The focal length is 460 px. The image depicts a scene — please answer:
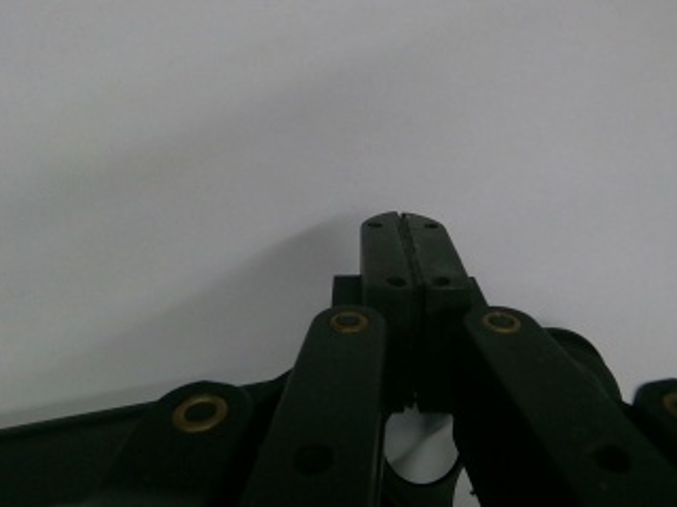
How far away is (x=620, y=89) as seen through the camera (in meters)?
0.14

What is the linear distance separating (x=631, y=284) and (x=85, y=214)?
0.15 meters

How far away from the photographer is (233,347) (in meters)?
0.11

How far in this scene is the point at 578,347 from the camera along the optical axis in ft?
0.31

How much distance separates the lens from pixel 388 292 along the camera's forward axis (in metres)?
0.08

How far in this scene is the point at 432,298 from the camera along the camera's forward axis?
0.256 feet

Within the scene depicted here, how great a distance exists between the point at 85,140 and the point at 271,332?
0.07m

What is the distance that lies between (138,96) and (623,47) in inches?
6.10

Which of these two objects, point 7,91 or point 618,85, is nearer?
point 7,91

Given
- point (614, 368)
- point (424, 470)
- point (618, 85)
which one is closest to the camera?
point (424, 470)

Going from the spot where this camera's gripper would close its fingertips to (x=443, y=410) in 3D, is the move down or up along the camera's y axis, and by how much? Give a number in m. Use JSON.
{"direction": "down", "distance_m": 0.021}

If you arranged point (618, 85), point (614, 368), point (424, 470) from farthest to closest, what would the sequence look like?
point (618, 85) > point (614, 368) > point (424, 470)

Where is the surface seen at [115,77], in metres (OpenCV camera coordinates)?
(-0.060, -0.048, 0.128)

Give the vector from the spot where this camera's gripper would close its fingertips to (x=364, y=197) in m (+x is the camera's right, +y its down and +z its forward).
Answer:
(-0.010, -0.023, 0.014)

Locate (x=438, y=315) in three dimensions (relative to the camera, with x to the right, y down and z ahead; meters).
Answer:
(0.018, 0.011, 0.079)

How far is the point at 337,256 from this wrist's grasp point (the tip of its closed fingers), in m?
0.02

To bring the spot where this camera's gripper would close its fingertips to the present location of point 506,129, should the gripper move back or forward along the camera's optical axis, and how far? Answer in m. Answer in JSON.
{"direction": "forward", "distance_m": 0.024}

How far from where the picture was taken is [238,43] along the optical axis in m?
0.13

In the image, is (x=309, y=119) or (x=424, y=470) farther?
(x=309, y=119)

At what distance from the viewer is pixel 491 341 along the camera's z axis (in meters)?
0.07

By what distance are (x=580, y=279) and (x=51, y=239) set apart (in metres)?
0.14

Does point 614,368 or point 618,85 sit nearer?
point 614,368

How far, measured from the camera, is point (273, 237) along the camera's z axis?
0.396ft

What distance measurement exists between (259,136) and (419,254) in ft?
0.21

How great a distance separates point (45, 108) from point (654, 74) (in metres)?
0.19

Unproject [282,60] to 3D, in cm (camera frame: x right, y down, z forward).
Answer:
(-1.6, -5.6, 13.4)

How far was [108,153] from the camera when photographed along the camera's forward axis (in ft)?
0.40
